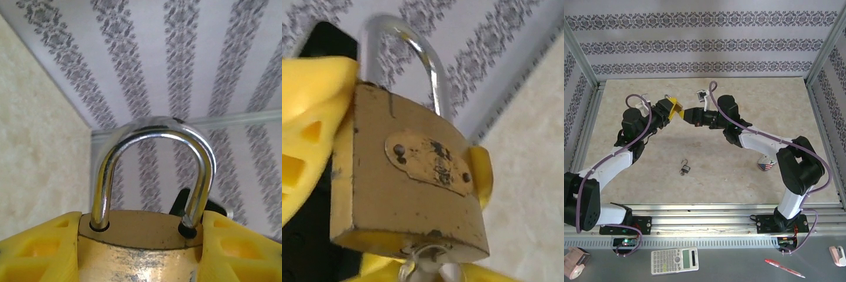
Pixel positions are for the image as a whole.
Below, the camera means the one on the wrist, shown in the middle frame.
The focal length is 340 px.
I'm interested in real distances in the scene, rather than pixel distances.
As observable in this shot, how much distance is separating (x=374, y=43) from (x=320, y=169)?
0.137 ft

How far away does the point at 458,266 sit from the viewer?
0.280ft

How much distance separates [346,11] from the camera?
1.870ft

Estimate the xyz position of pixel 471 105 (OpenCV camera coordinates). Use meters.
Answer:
(0.095, -0.069, 0.671)

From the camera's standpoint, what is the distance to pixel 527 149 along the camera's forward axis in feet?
1.603

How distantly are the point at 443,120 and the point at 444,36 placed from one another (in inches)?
21.70

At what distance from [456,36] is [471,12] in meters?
0.050

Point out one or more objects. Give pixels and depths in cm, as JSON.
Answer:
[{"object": "padlock", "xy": [403, 191], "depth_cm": 8.0}]

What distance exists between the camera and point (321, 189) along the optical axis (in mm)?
156

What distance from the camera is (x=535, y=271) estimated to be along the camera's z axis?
0.360 meters

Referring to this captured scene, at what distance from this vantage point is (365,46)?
0.103m

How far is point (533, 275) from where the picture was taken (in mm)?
360

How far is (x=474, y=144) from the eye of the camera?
0.694m

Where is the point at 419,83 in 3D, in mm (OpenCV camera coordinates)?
(-6, -105, 633)

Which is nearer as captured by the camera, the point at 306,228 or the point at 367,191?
the point at 367,191

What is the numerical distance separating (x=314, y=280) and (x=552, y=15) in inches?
26.80

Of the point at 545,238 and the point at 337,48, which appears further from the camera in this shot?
the point at 545,238

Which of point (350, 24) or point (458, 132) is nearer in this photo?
point (458, 132)
